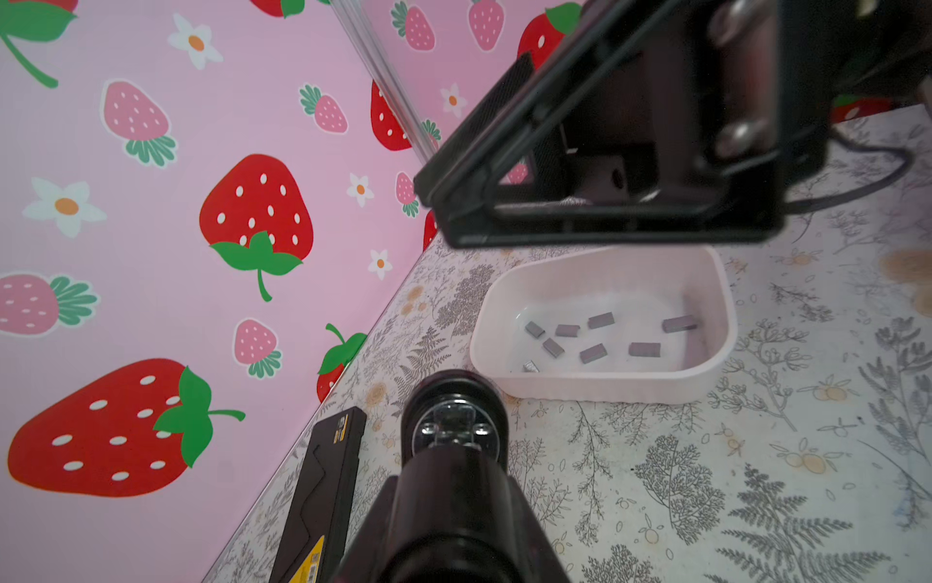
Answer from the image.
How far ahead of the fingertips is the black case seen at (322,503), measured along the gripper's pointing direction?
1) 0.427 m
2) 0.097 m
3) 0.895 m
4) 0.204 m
4) 0.204 m
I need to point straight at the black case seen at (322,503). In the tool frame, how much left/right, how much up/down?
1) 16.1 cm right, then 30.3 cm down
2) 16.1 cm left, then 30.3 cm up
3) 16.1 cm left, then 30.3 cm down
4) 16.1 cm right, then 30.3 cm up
3) 16.1 cm left, then 30.3 cm down
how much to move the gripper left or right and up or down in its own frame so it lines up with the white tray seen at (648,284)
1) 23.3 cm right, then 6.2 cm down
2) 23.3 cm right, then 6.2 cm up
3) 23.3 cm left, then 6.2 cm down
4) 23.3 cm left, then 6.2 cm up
1) 23.3 cm right, then 6.2 cm down
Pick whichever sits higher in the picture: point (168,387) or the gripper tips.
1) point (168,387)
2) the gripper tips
1) point (168,387)
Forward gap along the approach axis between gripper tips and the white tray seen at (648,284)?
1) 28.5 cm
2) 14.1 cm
1) 28.5 cm
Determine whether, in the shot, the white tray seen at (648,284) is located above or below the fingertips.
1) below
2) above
2) above
